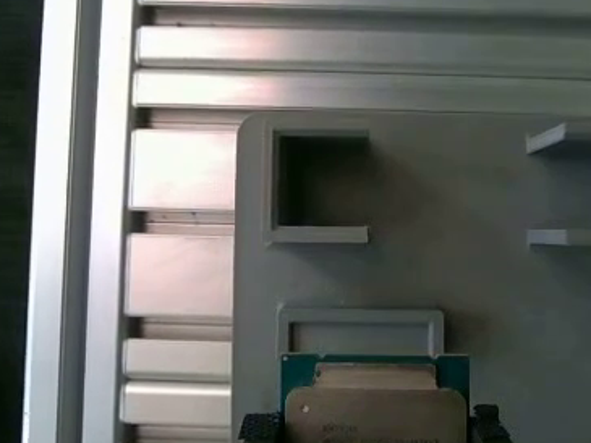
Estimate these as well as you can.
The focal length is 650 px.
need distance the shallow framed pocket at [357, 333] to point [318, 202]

About 0.049m.

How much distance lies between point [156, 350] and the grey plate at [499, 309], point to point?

About 0.129m.

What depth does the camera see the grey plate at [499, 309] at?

About 0.233m.

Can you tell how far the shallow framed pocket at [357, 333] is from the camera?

About 0.227m.

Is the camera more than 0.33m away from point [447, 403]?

No.

